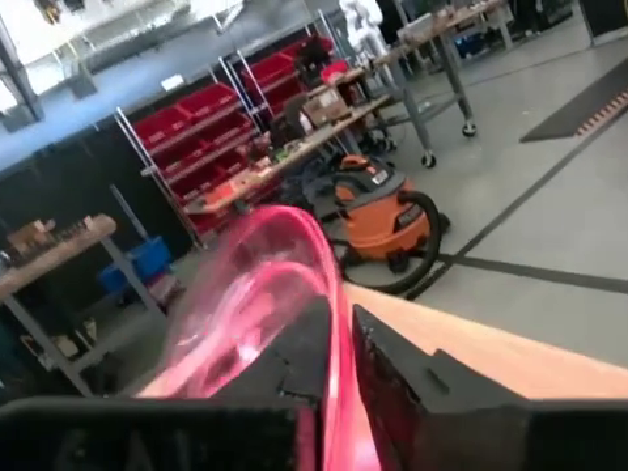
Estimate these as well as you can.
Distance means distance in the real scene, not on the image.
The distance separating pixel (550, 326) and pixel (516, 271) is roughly thirty-eight centimetres.
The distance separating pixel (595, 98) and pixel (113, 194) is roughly four hundred seven centimetres.
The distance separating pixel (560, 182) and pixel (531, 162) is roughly thirty-nine centimetres.
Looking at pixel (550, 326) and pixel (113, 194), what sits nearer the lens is pixel (550, 326).
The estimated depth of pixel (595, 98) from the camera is three hundred eight centimetres.
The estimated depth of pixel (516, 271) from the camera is one hundred eighty-five centimetres.
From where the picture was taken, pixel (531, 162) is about two hundred sixty-seven centimetres away.
